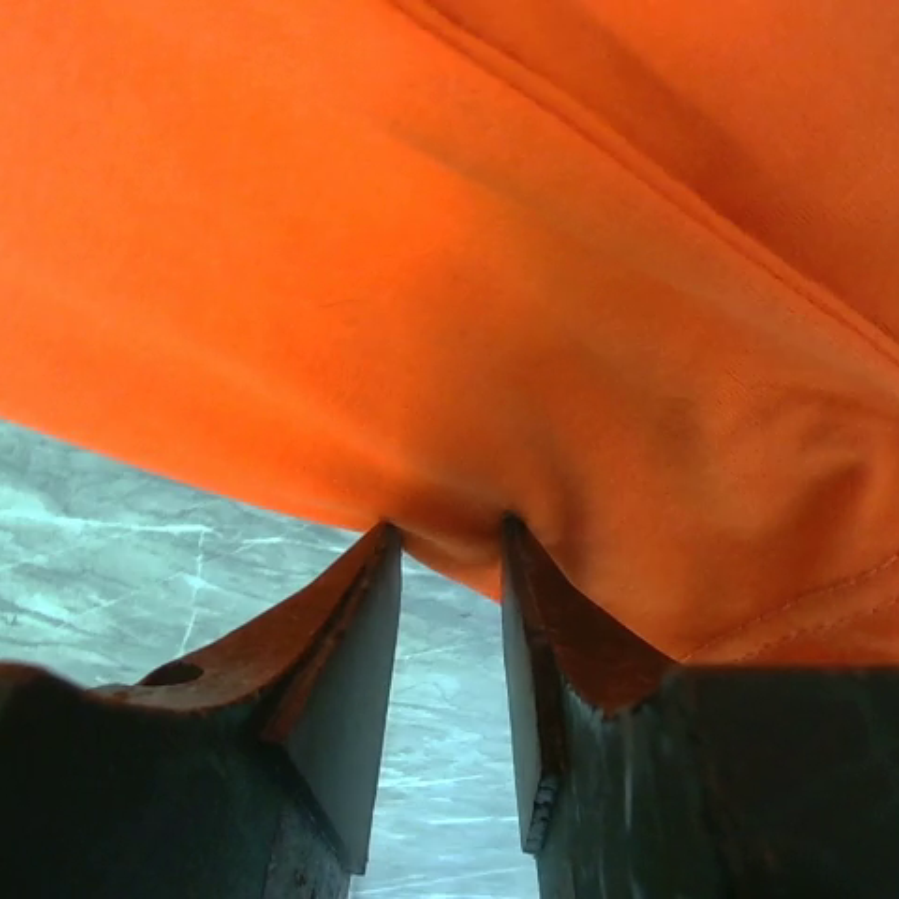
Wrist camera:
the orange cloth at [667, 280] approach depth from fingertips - 0.009 m
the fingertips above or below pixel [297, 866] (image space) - above
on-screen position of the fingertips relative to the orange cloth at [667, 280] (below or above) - below
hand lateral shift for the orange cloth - 0.034 m right
